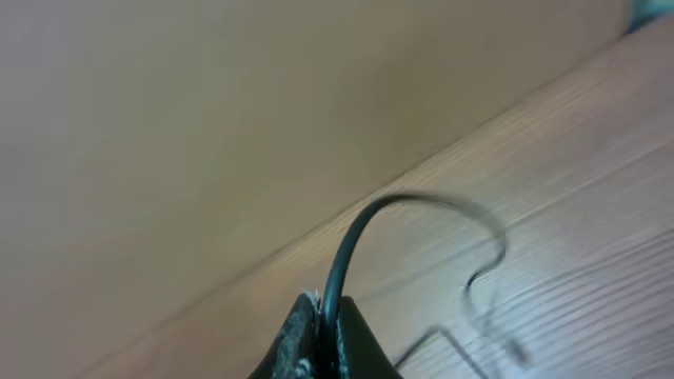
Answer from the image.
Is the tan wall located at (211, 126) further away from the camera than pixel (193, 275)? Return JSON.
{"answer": false}

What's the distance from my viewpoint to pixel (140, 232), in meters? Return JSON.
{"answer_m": 0.523}

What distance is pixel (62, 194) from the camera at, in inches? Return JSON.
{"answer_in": 16.8}

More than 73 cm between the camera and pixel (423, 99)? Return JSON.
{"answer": false}

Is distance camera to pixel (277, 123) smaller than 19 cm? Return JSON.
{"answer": false}

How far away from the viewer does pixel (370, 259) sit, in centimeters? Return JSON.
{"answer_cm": 57.0}

